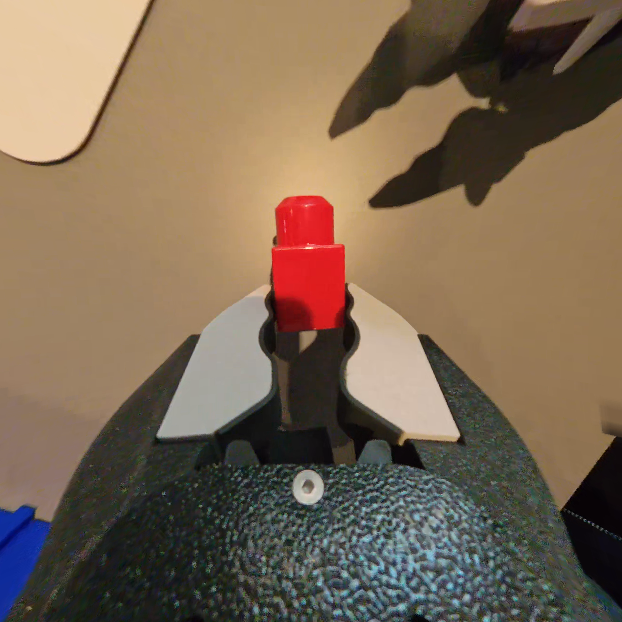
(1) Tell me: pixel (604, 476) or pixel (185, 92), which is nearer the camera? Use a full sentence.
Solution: When pixel (604, 476) and pixel (185, 92) are compared by distance to the camera, the closer is pixel (185, 92).
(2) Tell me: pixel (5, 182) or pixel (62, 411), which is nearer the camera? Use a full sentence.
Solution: When pixel (5, 182) and pixel (62, 411) are compared by distance to the camera, the closer is pixel (5, 182).
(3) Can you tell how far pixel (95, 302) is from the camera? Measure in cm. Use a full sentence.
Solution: Pixel (95, 302) lies at roughly 15.2 centimeters from the camera.
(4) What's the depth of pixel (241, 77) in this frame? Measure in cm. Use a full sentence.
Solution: The depth of pixel (241, 77) is 14.2 centimeters.
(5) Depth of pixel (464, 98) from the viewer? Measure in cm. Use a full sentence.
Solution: Pixel (464, 98) is at a depth of 15.4 centimeters.
